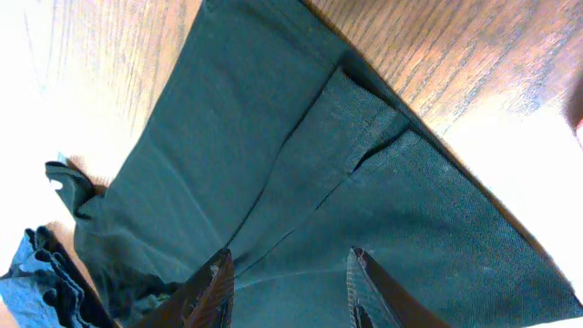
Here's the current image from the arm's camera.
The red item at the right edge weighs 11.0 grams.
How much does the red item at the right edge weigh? The red item weighs 11.0 grams.
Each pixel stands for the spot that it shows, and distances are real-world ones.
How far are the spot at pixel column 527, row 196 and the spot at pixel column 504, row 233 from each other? Best guess: 2.5 centimeters.
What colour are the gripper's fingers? Black
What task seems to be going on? The gripper seems to be folding or straightening a piece of cloth.
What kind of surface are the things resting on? A wooden surface
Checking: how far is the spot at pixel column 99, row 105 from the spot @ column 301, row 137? Somewhere around 26.8 centimeters.
